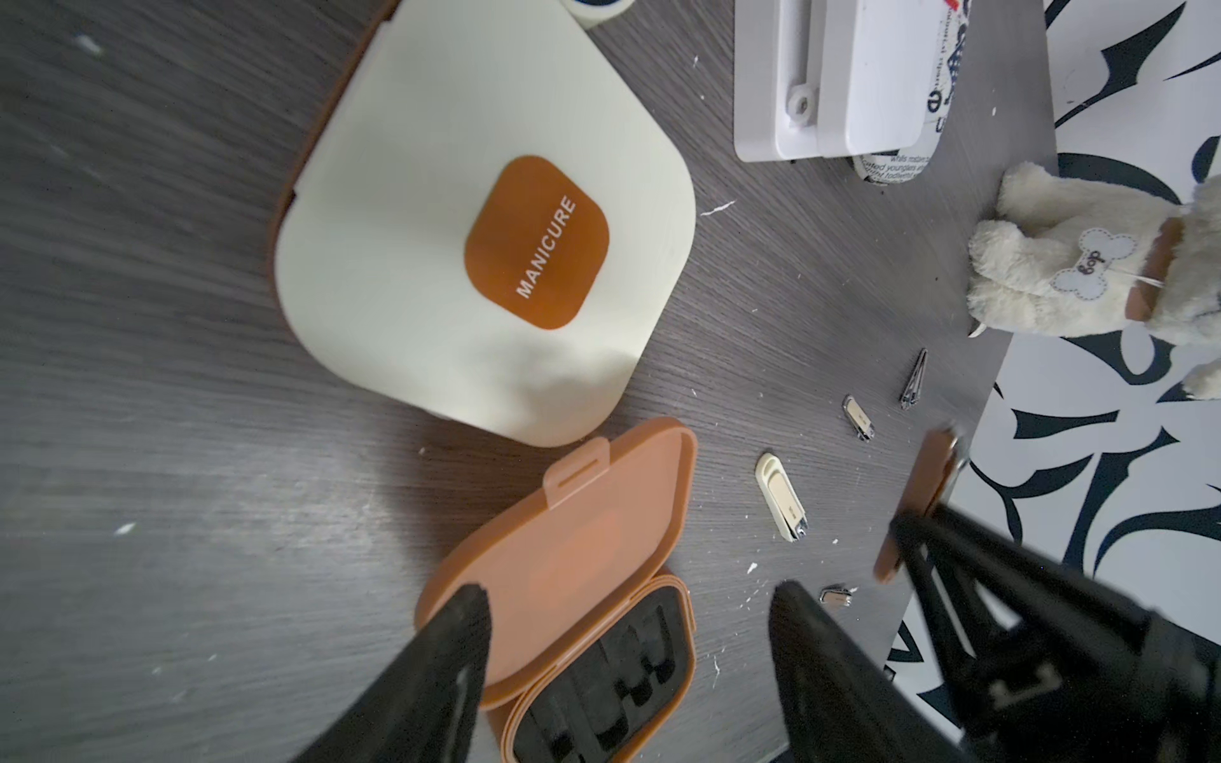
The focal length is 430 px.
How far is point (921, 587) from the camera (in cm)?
19.6
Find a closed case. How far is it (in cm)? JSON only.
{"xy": [423, 198], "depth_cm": 10.2}
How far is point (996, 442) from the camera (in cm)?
66.6
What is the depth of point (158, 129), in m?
0.09
